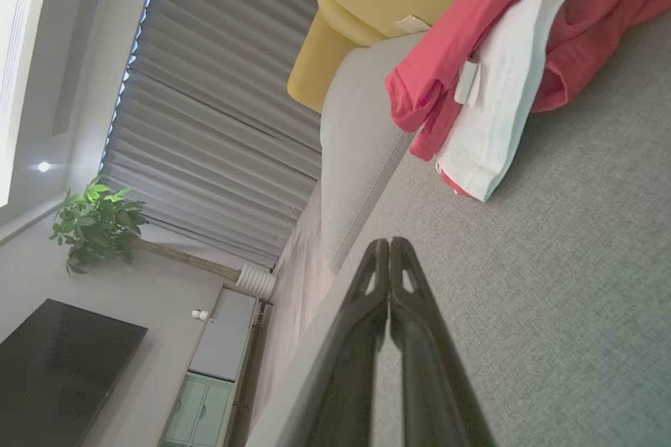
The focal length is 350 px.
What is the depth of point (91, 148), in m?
3.473
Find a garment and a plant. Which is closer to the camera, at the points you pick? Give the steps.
Garment: at (519, 53), depth ≈ 17.3 cm
Plant: at (97, 222), depth ≈ 293.2 cm
Depths: 17.3 < 293.2
Answer: garment
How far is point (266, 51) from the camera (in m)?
3.359
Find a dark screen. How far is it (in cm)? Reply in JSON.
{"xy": [26, 370], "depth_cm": 197.6}
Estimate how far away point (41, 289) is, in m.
2.577
